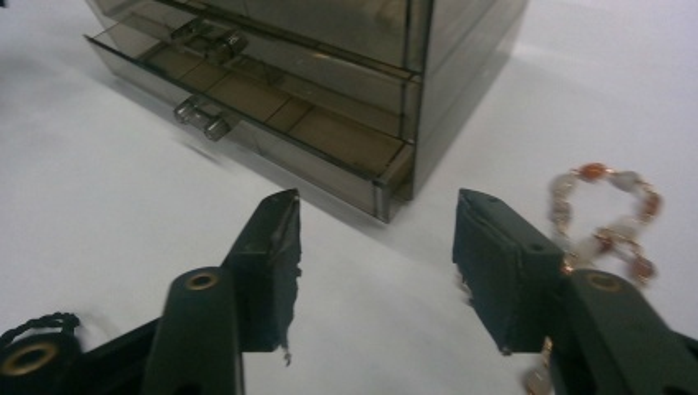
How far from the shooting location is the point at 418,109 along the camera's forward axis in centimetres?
12.5

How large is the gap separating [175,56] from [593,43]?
0.852 ft

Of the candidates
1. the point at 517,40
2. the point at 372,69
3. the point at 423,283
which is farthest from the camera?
the point at 517,40

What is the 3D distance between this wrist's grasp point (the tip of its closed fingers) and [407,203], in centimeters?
6.4

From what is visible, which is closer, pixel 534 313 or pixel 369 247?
pixel 534 313

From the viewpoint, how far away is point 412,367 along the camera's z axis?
0.439 ft

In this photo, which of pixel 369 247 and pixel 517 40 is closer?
pixel 369 247

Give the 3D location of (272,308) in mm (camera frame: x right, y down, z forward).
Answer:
(-15, 22, 71)

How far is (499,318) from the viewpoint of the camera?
0.075m

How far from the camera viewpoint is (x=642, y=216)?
0.507 ft

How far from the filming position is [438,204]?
171mm

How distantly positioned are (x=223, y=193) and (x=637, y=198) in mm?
199

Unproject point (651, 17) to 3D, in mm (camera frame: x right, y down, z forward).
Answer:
(199, -118, 234)

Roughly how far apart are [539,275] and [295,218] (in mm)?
55

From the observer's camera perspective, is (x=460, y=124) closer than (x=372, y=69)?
No

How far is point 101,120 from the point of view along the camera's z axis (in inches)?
9.09

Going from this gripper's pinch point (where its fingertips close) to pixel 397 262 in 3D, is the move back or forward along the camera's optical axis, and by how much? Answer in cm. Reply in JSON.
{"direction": "forward", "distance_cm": 4.5}

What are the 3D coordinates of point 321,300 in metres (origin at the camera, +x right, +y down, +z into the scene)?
(-0.011, 0.044, 0.152)

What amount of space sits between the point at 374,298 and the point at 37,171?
0.213 meters

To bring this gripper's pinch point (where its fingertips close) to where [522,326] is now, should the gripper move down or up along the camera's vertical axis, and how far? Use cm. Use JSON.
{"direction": "down", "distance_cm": 1.9}

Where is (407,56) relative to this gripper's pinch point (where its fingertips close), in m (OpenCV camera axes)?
(0.010, -0.051, 0.001)

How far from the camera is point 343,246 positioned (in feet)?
0.540

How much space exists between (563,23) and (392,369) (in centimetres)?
24.7

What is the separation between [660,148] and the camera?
0.175 m

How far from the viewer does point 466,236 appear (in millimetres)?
89

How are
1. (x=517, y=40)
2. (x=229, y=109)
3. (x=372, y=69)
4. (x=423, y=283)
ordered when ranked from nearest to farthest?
1. (x=372, y=69)
2. (x=423, y=283)
3. (x=229, y=109)
4. (x=517, y=40)

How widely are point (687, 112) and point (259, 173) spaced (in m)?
0.227
